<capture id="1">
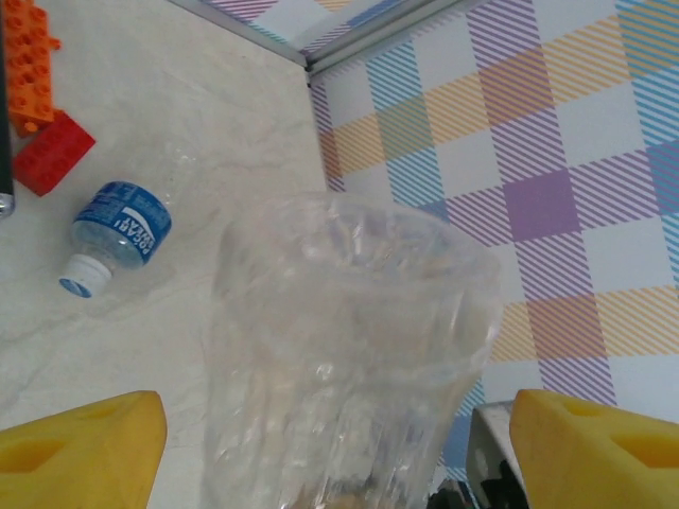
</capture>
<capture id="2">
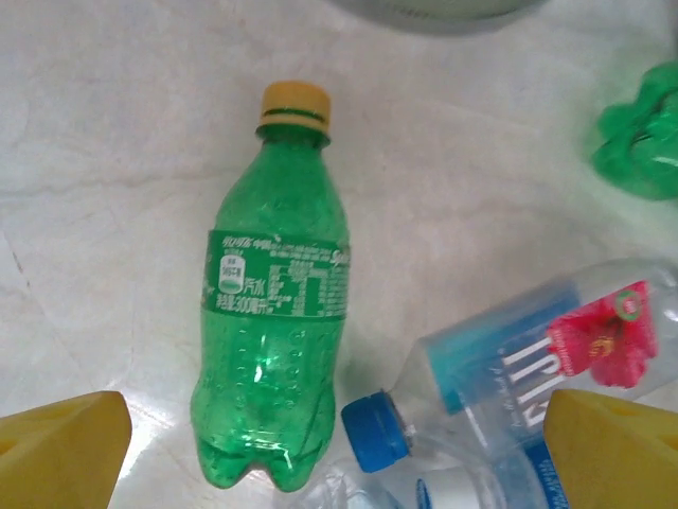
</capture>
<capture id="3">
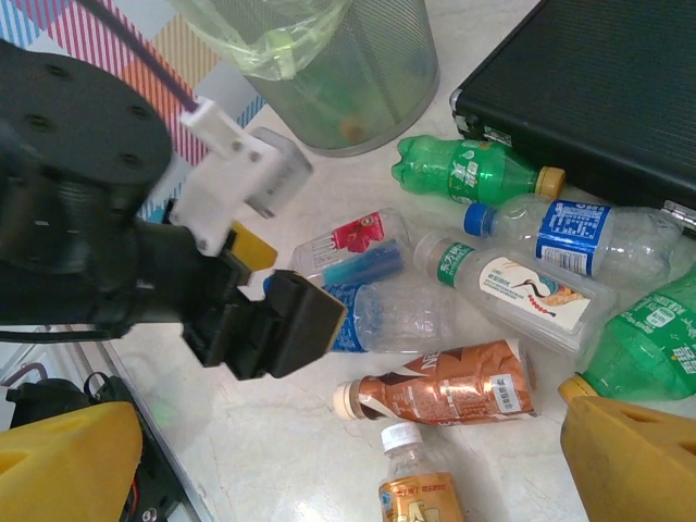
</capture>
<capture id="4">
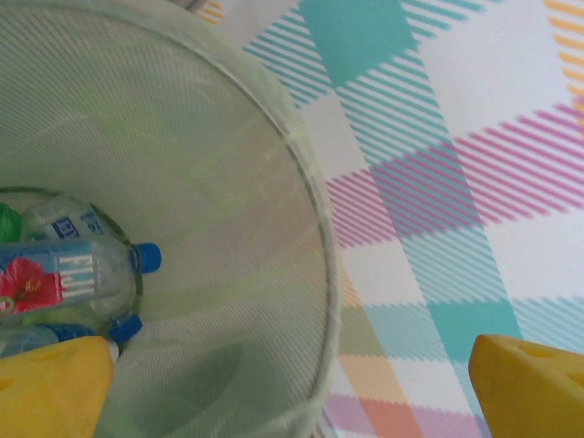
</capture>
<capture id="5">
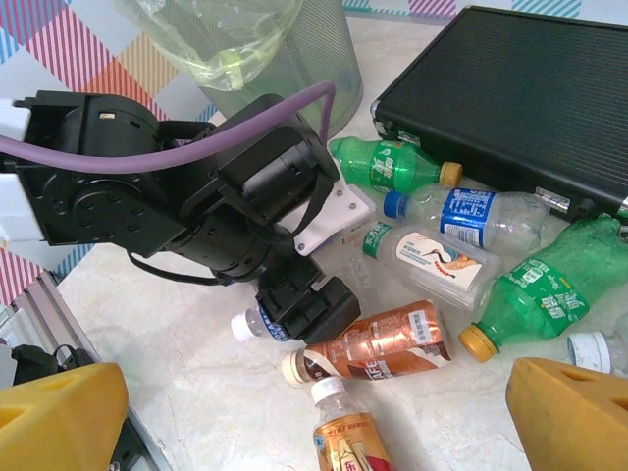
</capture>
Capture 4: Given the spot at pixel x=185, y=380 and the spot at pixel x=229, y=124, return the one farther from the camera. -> the spot at pixel x=185, y=380
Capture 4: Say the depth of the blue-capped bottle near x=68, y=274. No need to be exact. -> approximately 28 cm
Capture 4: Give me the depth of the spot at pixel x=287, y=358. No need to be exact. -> approximately 25 cm
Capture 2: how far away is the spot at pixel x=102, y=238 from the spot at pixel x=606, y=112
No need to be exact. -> approximately 26 cm
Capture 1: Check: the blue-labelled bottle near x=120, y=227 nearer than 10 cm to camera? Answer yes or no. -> no
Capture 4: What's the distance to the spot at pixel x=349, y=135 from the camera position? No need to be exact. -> approximately 38 cm
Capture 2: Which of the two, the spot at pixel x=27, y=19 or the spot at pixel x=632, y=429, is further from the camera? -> the spot at pixel x=27, y=19
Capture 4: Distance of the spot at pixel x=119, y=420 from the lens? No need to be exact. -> approximately 28 cm
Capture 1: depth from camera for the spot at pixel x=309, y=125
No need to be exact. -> approximately 67 cm
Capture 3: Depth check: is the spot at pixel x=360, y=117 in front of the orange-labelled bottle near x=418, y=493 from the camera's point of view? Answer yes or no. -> no
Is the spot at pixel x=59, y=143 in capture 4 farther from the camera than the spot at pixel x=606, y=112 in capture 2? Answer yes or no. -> yes
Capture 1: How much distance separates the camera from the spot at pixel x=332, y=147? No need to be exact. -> approximately 77 cm
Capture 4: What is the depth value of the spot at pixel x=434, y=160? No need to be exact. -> approximately 34 cm
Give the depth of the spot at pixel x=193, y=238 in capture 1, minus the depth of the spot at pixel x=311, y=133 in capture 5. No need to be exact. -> 20 cm
